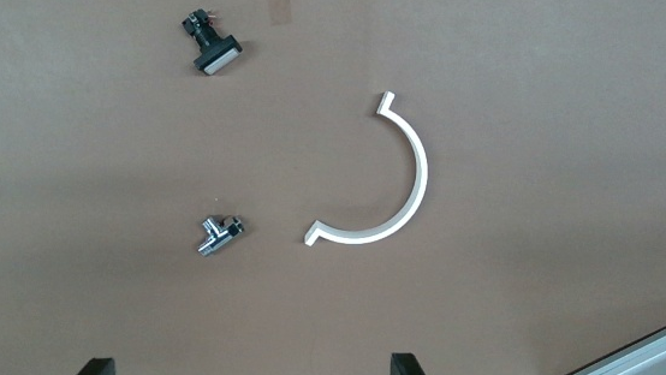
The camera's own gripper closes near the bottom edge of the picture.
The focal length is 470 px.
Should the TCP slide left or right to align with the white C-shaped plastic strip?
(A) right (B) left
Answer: A
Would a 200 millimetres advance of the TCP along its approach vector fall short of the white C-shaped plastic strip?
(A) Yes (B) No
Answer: A
